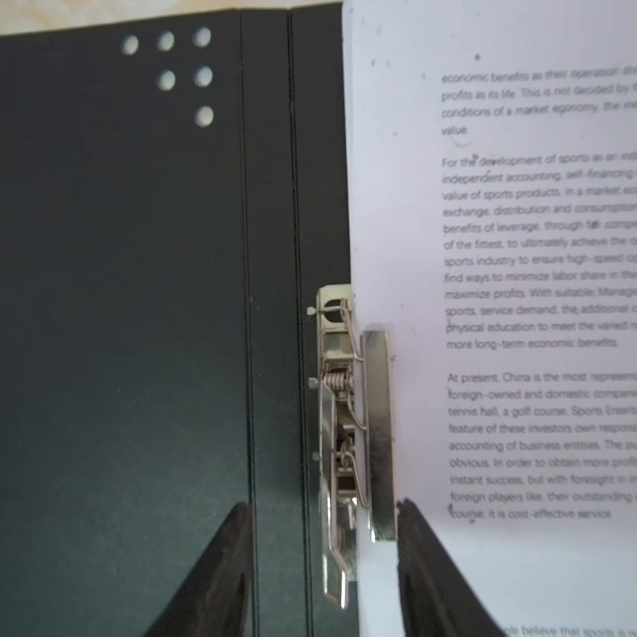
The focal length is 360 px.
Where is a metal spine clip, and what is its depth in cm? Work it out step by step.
Location: (351, 381)
Endpoints: (319, 447), (391, 444)
Size in the image = √((391 - 319)² + (447 - 444)²) = 72 px
Actual size ≈ 2.6 cm
Distance from the camera = focal length × actual size / size in the image = 360 × 2.6 / 72 = 13.0 cm
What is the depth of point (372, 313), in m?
0.13
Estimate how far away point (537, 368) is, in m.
0.13
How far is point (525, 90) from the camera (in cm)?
13.4
